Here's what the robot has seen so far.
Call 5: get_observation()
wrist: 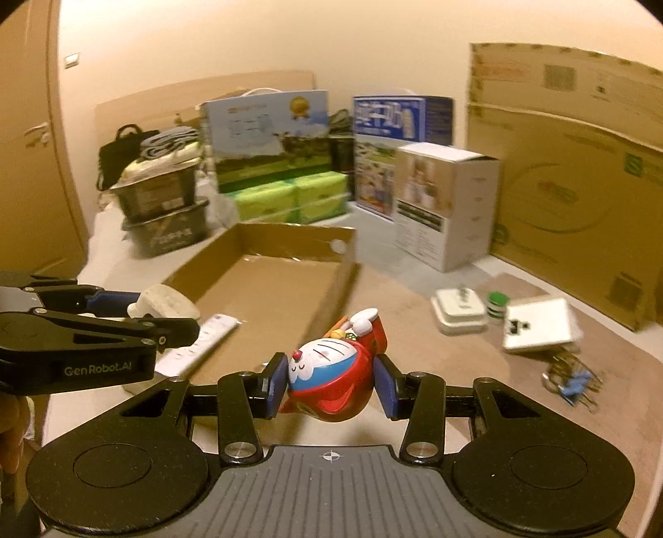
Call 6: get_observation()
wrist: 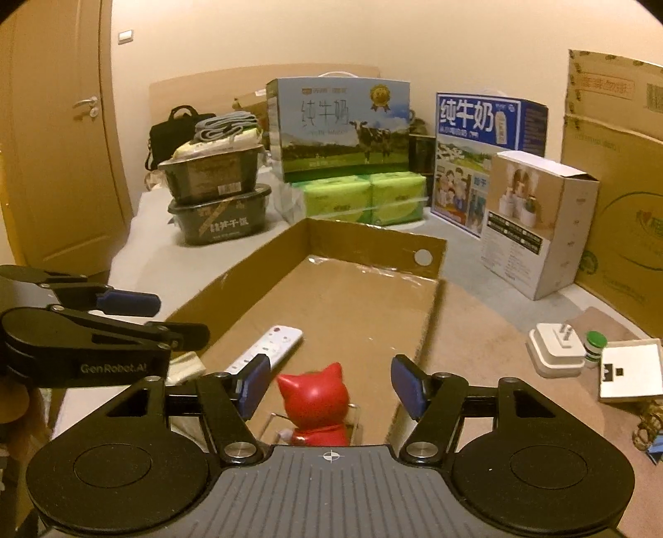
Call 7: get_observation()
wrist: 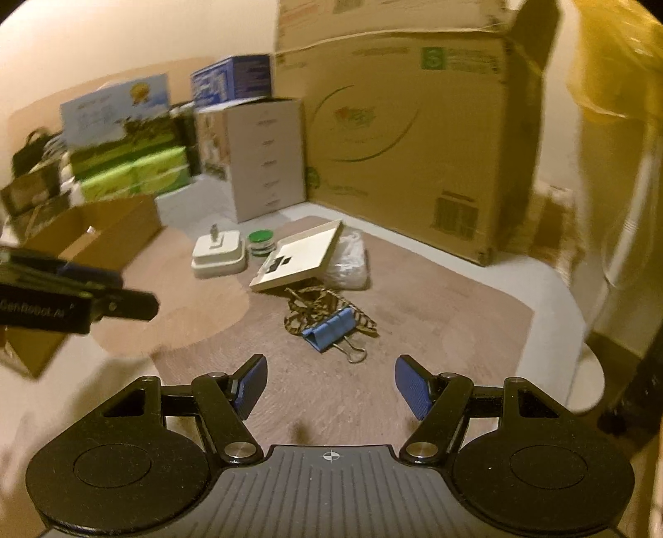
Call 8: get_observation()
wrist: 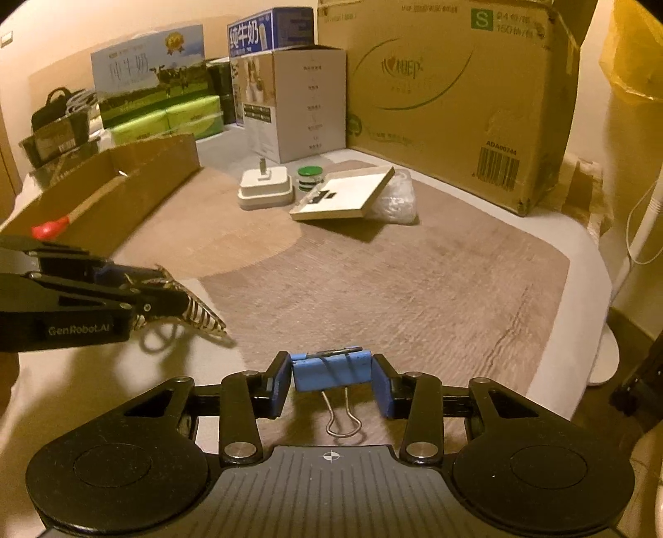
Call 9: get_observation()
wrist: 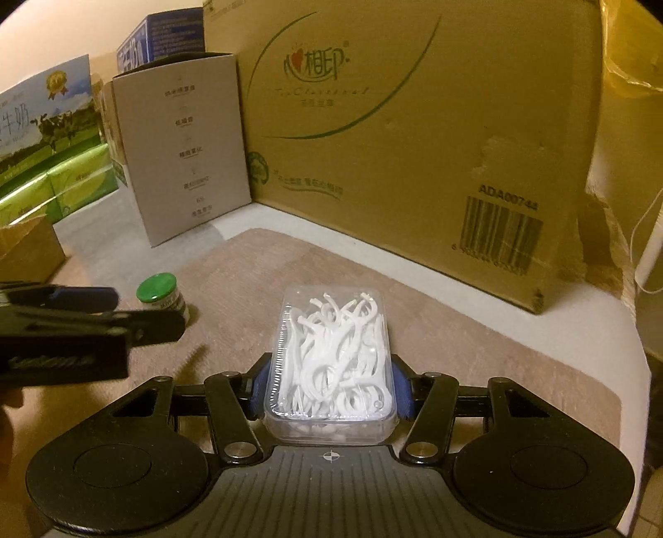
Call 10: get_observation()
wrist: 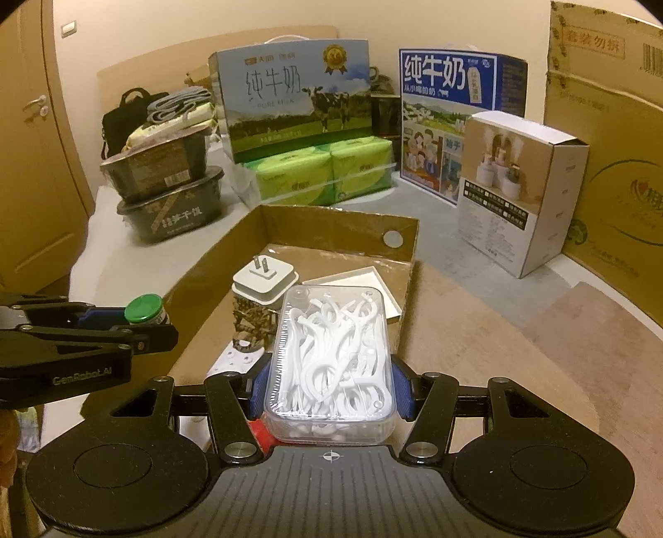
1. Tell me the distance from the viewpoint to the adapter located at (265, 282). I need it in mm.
327
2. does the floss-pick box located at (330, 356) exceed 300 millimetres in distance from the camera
No
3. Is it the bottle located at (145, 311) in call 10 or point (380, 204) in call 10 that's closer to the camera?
bottle located at (145, 311) in call 10
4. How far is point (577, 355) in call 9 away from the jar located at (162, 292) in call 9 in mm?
277
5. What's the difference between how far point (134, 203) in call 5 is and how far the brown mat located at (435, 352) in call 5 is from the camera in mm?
187
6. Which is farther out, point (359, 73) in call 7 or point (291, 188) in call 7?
point (291, 188) in call 7
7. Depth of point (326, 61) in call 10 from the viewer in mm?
422
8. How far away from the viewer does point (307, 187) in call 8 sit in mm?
347
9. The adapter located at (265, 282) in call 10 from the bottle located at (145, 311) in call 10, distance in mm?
156
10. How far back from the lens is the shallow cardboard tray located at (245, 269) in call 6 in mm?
349
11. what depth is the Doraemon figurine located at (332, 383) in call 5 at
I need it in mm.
121
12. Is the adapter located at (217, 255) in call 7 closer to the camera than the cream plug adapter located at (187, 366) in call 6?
No
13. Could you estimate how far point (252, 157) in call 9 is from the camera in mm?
313
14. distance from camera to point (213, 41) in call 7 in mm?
1387
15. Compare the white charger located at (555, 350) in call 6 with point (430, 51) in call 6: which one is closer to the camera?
white charger located at (555, 350) in call 6
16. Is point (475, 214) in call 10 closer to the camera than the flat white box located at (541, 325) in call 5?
No
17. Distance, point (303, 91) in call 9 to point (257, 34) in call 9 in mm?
86
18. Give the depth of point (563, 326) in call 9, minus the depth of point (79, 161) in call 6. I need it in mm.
-947
